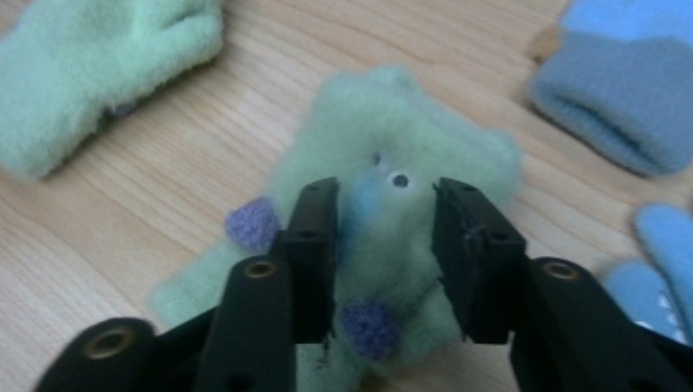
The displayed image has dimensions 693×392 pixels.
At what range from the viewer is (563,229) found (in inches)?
4.97

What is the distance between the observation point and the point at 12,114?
0.124 meters

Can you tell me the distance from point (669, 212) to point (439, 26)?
0.113m

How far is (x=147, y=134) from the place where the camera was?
14.3 cm

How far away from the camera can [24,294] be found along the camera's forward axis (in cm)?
11.9

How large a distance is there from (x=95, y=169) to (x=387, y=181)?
0.111 metres

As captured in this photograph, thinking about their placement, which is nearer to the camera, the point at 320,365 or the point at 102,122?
the point at 320,365

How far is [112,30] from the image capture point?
0.137 meters

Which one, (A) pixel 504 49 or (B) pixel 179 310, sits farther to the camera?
(A) pixel 504 49

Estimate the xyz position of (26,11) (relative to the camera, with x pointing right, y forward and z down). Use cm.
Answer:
(-12.4, 14.6, -7.2)

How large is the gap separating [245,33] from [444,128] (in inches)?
4.43

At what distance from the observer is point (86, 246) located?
0.125 m

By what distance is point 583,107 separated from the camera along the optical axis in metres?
0.130

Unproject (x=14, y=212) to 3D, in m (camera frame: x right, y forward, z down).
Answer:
(-0.115, 0.130, 0.006)

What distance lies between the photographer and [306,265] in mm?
67

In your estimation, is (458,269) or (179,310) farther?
(179,310)

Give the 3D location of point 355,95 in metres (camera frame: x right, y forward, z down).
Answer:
(0.002, 0.096, -0.026)

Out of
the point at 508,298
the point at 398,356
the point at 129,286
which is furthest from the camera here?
the point at 129,286

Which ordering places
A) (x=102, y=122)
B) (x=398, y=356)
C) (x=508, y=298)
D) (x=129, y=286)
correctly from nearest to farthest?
(x=508, y=298)
(x=398, y=356)
(x=129, y=286)
(x=102, y=122)

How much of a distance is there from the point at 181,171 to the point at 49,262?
51 millimetres

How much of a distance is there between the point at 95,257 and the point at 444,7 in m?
0.173

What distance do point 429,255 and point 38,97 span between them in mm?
137

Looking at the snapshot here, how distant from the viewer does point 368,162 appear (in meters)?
0.094
